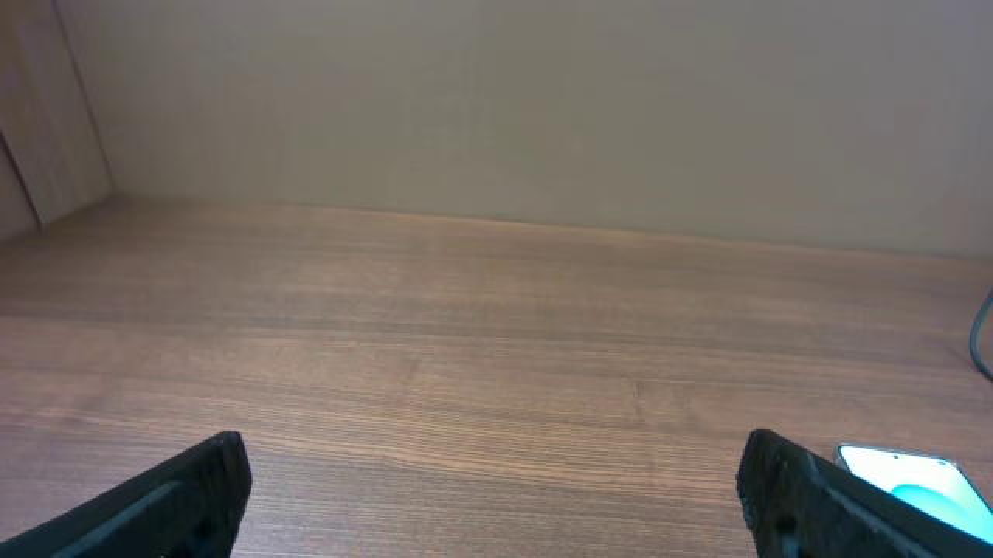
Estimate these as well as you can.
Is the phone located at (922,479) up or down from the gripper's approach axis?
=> down
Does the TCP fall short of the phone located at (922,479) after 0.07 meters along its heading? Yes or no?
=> yes
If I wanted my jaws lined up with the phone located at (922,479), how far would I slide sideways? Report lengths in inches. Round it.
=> right 10
